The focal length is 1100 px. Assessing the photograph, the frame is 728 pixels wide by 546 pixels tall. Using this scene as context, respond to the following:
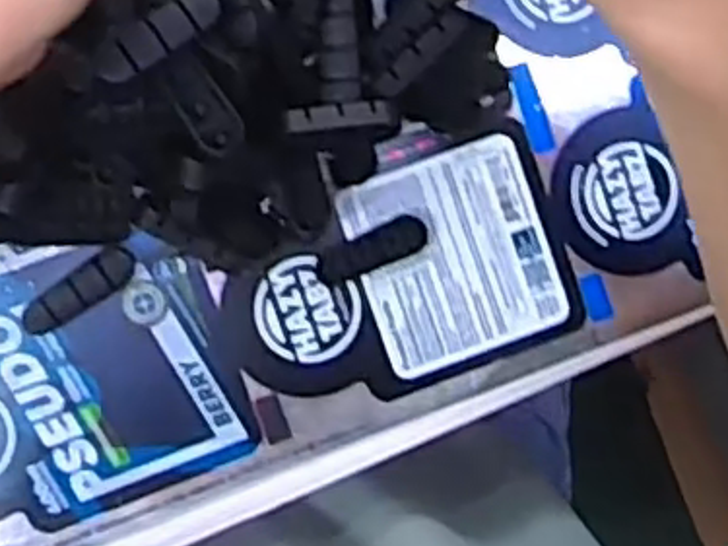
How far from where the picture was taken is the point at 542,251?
0.46m

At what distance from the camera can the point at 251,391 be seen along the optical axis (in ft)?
1.49

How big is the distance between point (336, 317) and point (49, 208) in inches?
4.82

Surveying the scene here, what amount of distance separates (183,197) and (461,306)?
13.4 centimetres

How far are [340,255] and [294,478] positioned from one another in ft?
0.32

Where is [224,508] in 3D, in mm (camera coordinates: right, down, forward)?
(-58, 98, 461)

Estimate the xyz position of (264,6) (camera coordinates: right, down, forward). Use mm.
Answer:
(-35, -95, 391)

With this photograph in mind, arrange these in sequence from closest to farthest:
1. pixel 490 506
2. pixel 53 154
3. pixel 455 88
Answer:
pixel 53 154 → pixel 455 88 → pixel 490 506

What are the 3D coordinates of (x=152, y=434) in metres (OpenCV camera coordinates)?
(-0.086, 0.065, 0.450)

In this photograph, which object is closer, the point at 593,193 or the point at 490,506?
the point at 593,193

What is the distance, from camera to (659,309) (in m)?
0.47

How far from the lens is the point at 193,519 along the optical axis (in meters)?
0.46

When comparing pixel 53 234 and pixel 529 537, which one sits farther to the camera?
pixel 529 537

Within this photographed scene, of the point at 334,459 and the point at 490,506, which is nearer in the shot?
the point at 334,459

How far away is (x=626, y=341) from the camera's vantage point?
0.47 metres

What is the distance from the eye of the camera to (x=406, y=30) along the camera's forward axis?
0.43m

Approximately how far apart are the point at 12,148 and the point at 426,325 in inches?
7.03

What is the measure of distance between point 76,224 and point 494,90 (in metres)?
0.18

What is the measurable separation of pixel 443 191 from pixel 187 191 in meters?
0.12

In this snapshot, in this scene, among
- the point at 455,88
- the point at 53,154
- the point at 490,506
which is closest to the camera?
the point at 53,154

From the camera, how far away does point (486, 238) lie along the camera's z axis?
462 mm

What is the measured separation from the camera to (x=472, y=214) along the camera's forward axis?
1.513ft

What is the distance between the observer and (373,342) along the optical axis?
45.8 cm
